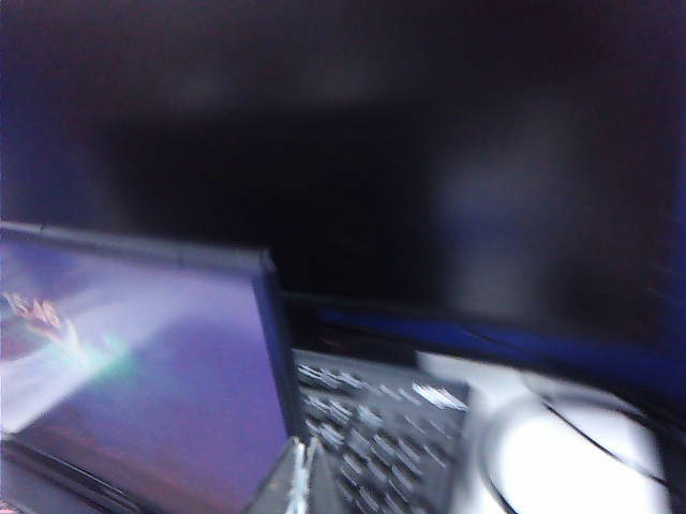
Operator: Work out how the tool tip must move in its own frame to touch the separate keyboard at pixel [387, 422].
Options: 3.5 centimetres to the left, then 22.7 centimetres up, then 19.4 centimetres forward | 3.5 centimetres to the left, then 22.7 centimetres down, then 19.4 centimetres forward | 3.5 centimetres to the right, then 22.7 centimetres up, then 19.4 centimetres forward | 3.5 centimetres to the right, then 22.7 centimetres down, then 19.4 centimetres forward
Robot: 3.5 centimetres to the right, then 22.7 centimetres down, then 19.4 centimetres forward
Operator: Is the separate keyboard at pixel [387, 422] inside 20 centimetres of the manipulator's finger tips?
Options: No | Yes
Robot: No
